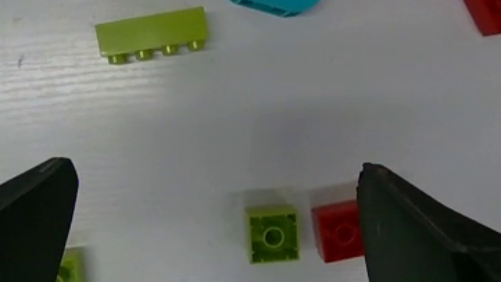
Operator: If the image centre were the origin and the x-axis pointed left, would the long lime green brick at x=140, y=36's x value be negative or positive?
Robot: positive
Operator: If the long lime green brick at x=140, y=36 were pushed directly toward the centre of the photo, which way would it move in the image, left or right?
Robot: right
